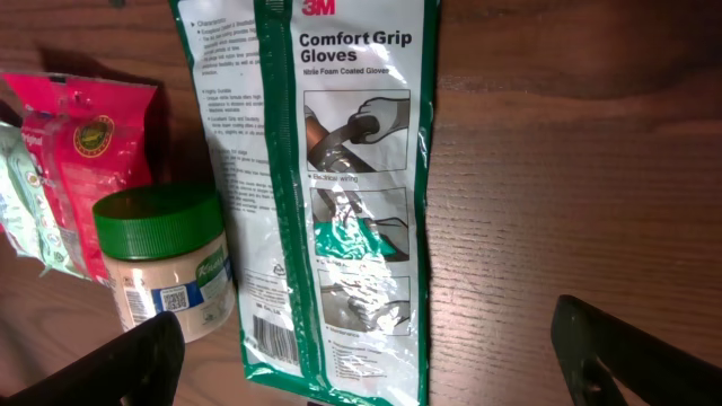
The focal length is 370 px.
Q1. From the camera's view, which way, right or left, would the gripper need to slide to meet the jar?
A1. Left

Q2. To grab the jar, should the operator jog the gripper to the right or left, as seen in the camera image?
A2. Left

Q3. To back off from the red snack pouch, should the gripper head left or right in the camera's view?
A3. Right

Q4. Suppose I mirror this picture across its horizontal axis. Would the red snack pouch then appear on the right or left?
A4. Left

